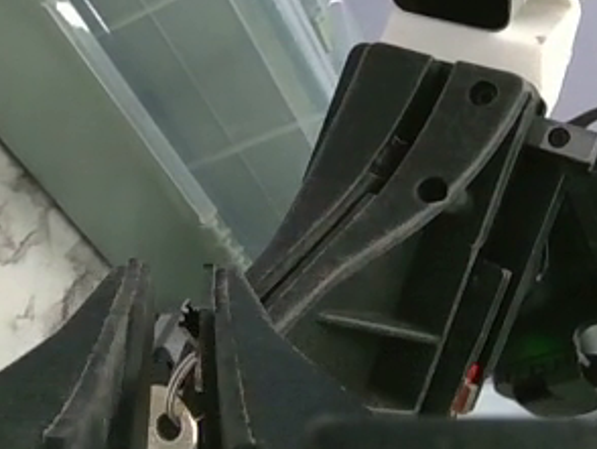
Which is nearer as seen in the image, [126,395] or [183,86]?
[126,395]

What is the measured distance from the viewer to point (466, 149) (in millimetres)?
215

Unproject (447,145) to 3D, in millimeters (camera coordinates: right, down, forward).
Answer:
(39, -21, 217)

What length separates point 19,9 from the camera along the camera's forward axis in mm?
415

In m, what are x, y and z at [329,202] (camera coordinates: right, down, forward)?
(0.008, -0.006, 0.211)

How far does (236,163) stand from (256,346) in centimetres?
41.4

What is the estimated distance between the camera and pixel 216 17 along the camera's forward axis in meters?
0.44

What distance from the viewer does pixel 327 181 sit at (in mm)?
217

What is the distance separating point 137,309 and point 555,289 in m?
0.23

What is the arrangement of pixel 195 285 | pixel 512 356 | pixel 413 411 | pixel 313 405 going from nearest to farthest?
1. pixel 313 405
2. pixel 413 411
3. pixel 512 356
4. pixel 195 285

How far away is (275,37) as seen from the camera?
1.484ft

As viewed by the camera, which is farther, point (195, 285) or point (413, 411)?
point (195, 285)

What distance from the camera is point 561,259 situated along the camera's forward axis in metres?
0.31

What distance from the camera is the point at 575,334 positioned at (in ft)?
1.08

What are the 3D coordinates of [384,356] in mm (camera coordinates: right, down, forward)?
(23, 36, 227)

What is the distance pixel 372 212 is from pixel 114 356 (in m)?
0.11

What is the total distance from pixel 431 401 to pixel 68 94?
1.032ft

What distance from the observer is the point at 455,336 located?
0.751 feet

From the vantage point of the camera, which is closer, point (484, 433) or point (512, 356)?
point (484, 433)

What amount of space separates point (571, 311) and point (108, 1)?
28.1 cm

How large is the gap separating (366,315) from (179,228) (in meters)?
0.34

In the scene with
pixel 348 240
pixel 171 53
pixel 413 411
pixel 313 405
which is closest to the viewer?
pixel 313 405

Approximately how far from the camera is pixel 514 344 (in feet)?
1.10
